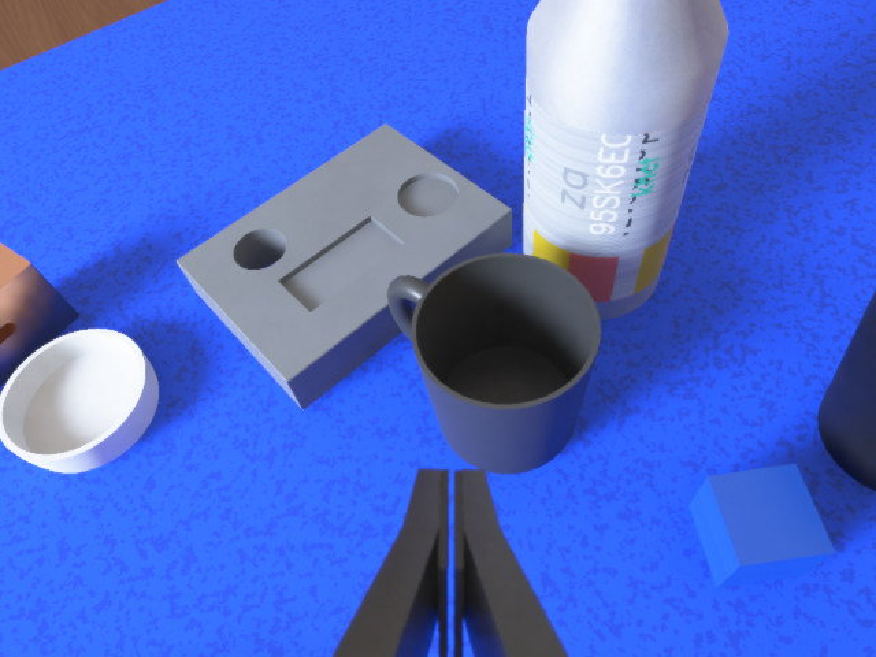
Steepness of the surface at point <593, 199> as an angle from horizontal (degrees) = 90
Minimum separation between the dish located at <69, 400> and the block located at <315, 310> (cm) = 4
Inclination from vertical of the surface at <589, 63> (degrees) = 30
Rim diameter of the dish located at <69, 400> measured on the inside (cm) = 6
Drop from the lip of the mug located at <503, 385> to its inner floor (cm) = 6
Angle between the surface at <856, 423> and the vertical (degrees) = 7
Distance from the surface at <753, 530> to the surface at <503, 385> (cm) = 12
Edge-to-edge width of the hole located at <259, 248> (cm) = 3
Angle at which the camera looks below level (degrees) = 56
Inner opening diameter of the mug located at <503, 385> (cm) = 7
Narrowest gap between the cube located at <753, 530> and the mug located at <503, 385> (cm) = 5
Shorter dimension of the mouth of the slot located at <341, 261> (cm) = 3
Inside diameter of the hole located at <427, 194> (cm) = 3
